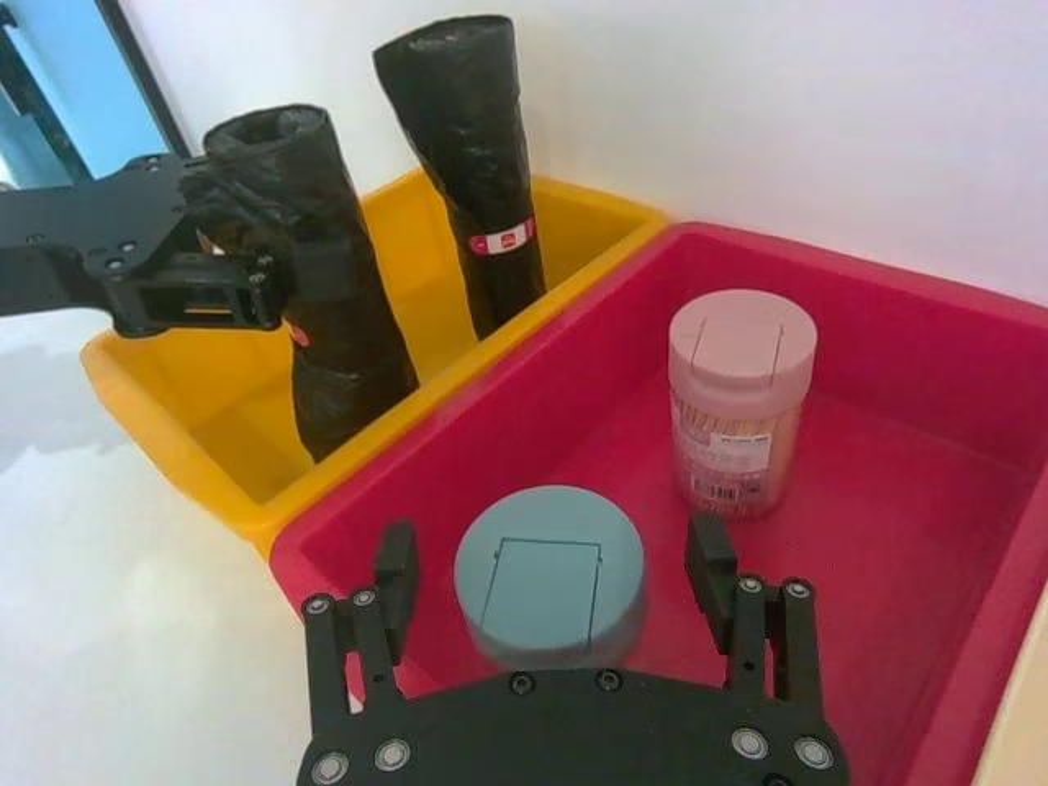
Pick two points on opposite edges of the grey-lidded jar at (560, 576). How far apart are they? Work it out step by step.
Real span ≈ 4.9 cm
Edges: (454, 576), (644, 576)
Span in pixels = 644 - 454 = 190 px
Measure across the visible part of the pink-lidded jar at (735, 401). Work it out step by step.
Real span ≈ 4.5 cm
Edges: (670, 392), (801, 411)
Span in pixels = √((801 - 670)² + (411 - 392)²) = 132 px
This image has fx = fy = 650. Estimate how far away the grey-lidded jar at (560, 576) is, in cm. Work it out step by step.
Depth = focal length × real span / span in pixels = 650 × 4.9 / 190 = 16.8 cm
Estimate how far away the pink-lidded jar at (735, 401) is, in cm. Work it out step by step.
Depth = focal length × real span / span in pixels = 650 × 4.5 / 132 = 22.2 cm
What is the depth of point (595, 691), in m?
0.109
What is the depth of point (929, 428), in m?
0.269
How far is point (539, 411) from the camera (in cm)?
26.4
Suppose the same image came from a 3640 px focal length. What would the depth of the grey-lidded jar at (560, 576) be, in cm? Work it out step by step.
Depth = focal length × real span / span in pixels = 3640 × 4.9 / 190 = 93.9 cm
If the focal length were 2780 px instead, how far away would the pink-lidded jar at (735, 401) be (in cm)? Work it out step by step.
Depth = focal length × real span / span in pixels = 2780 × 4.5 / 132 = 94.8 cm
